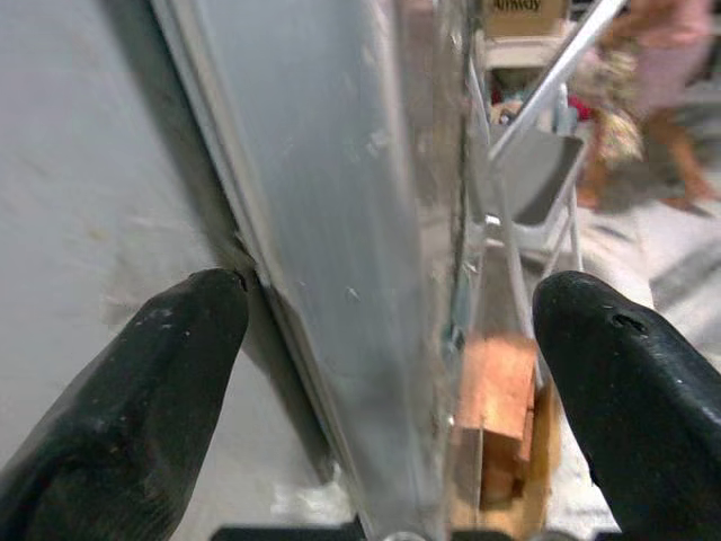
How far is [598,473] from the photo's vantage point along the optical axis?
0.078 meters

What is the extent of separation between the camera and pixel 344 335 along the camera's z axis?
10.3cm

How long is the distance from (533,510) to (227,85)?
0.847 m

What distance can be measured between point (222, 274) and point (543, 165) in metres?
0.855

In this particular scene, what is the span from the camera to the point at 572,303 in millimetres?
89

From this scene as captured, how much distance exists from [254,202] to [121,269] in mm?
31

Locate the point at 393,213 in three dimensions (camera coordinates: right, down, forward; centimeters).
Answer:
(0.5, -1.1, 8.6)

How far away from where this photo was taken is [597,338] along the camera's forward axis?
0.256 ft

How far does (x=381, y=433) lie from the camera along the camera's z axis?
0.439 feet

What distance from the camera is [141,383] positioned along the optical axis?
6.4cm

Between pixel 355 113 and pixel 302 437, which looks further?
pixel 302 437

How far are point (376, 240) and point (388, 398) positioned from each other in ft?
0.167

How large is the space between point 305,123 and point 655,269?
113.6 centimetres

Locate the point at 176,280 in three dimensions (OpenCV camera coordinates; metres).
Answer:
(-0.040, 0.002, 0.098)

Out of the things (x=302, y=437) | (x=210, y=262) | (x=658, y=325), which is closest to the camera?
(x=658, y=325)

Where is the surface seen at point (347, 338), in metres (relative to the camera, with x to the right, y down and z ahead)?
(-0.004, 0.015, 0.104)

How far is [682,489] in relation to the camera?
0.060 m

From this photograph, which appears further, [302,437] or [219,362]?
[302,437]

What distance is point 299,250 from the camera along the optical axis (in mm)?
92

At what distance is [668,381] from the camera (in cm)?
6.3

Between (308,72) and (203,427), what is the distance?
0.220ft

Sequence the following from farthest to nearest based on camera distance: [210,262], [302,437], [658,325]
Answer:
[302,437] > [210,262] > [658,325]

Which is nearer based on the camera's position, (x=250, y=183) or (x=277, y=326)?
(x=250, y=183)
